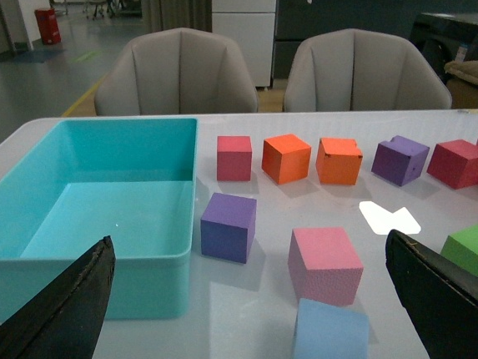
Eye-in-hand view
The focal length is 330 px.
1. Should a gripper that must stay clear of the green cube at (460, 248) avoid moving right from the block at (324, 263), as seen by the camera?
yes
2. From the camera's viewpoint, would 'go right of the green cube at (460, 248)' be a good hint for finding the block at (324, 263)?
no
